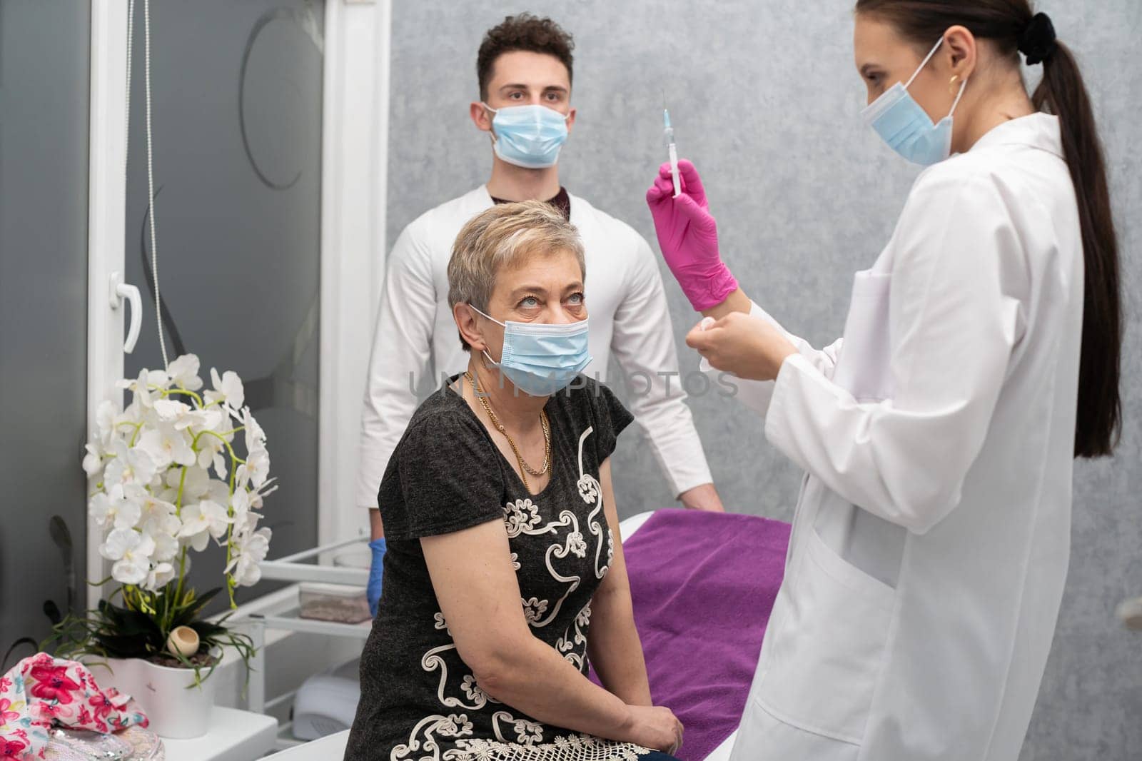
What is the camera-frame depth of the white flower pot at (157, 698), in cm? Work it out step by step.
Opposite edges: (87, 666), (215, 688)
Actual size across the line of sight ≈ 24.6 cm
Apparent size = √((215 − 87)² + (688 − 666)²) = 130 px
Focal length ≈ 1070 px
Depth = focal length × actual size ÷ apparent size = 1070 × 24.6 ÷ 130 = 202.5 cm
